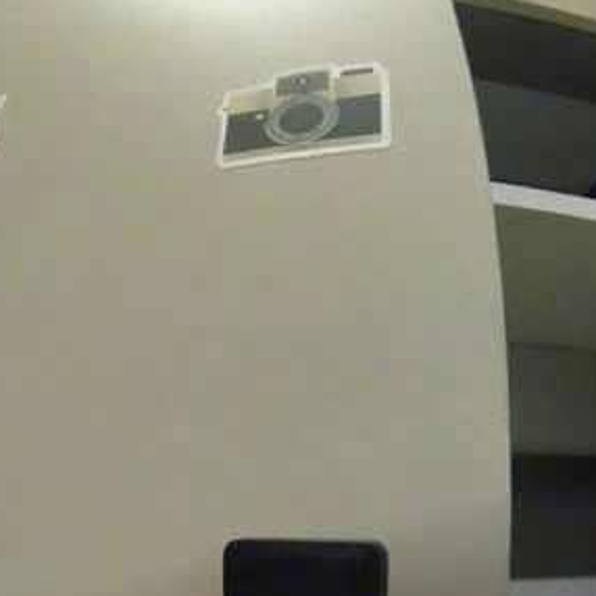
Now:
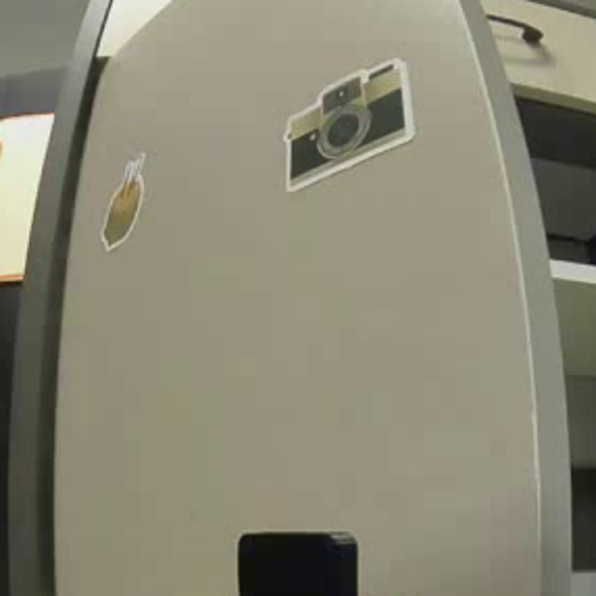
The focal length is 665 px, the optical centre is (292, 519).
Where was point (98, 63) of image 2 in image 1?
out of view
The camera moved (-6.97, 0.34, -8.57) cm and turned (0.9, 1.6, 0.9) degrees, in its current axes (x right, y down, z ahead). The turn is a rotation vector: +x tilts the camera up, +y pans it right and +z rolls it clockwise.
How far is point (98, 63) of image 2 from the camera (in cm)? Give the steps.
In image 1: out of view, so can't triangulate
Depth ≈ 29.7 cm
